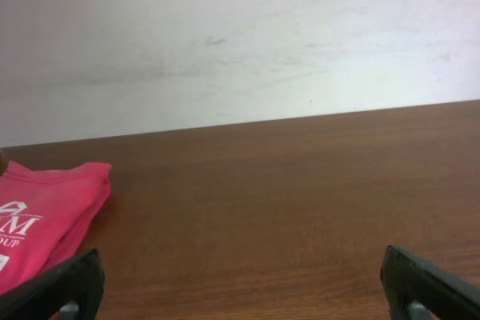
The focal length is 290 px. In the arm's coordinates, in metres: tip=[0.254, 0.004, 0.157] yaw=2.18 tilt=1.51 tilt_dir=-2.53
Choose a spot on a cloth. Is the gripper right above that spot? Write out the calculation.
Cloth: at (23, 229)
Spot straight below the gripper: below the image
Offset right in the image ≈ -0.248 m
Offset up in the image ≈ 0.163 m
Image right, in the arm's axes = (cos(yaw), sin(yaw)) = (cos(2.18), sin(2.18)) = (-0.572, 0.820)
Image up, in the arm's axes = (-sin(yaw), cos(yaw)) = (-0.820, -0.572)
Move = offset right × image right + offset up × image up = -0.248 × (-0.572, 0.820) + 0.163 × (-0.820, -0.572) = (0.008, -0.297) m
Goal = tip + move = (0.254, 0.004) + (0.008, -0.297) = (0.262, -0.293) m
Length of the move = √(0.008² + (-0.297)²) = 0.297 m
Lined up (within 0.02 m)? 0.297 ≥ 0.02, so no
